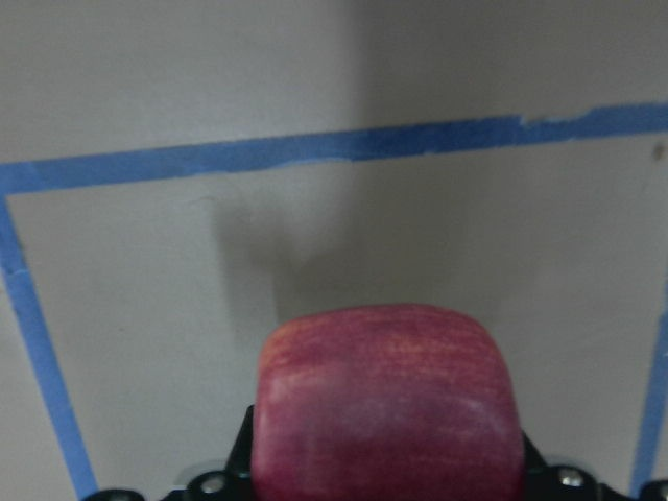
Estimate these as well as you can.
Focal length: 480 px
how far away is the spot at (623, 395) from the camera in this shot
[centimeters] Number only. 22.3
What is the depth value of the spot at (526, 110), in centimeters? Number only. 18.0
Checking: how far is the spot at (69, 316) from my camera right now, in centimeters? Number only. 19.8
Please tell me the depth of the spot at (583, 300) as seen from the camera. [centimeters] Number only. 20.6
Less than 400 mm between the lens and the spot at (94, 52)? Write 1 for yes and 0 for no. 1
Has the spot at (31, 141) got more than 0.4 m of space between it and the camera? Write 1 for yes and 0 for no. 0
